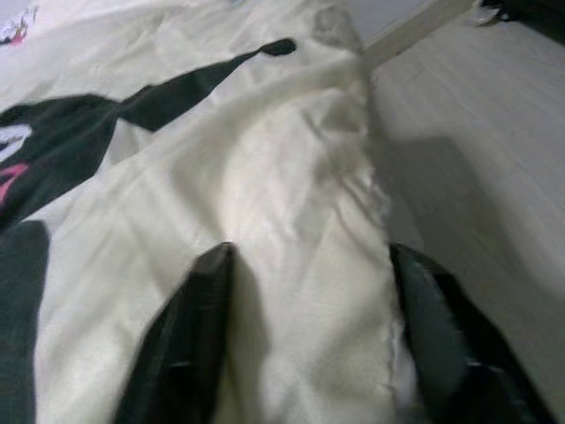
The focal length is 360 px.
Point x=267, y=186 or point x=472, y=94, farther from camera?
Between point x=267, y=186 and point x=472, y=94, the greater distance from the camera belongs to point x=472, y=94.
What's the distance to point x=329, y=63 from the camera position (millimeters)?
The estimated depth of point x=329, y=63 from the camera is 164 mm.
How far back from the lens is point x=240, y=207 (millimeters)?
Point x=240, y=207 is at a depth of 119 mm.
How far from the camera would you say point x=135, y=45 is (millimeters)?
The photo places point x=135, y=45 at a depth of 230 mm.
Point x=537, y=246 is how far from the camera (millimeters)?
From the lens, point x=537, y=246 is about 553 mm away.
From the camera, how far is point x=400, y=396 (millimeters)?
The depth of point x=400, y=396 is 81 mm.
